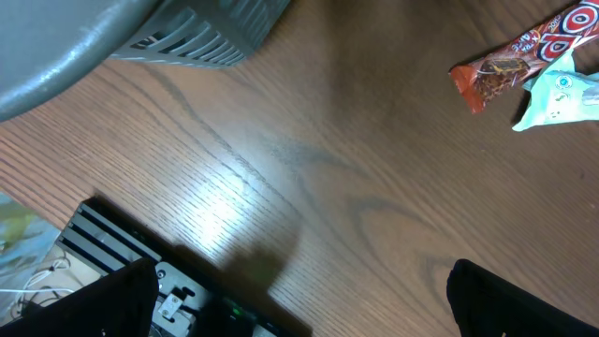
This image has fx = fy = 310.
Operator: Along the viewing direction, how far away is the surface at (534, 48)? No need to be exact.
Robot: 30 cm
Operator: I'd like the distance from the camera to the surface at (21, 177). No need to be exact.
Robot: 34 cm
Operator: Which is nearer to us in this shot, the surface at (539, 36) or the surface at (486, 240)?
Robot: The surface at (539, 36)
Operator: What's the straight distance from the surface at (539, 36) over to the surface at (534, 48)? No need to be exact.
Robot: 1 cm
Operator: Next, the distance between the surface at (285, 190) and the surface at (282, 214). No need to be exact.
Robot: 3 cm
Operator: depth of the surface at (285, 190)
No need to be exact.
Robot: 34 cm
